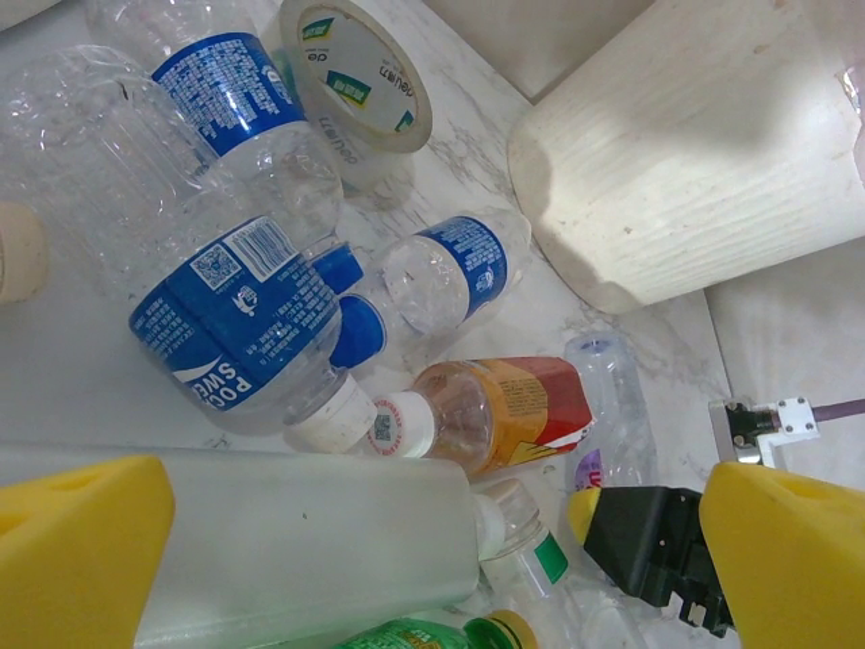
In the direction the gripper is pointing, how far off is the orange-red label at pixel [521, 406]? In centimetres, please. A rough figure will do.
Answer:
~14 centimetres
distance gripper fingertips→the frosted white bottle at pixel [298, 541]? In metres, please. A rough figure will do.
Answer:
~0.08 metres
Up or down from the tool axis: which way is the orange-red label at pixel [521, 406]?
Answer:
down
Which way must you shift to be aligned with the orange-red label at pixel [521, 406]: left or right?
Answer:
right
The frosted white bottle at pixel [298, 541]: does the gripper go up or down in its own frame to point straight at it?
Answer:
down
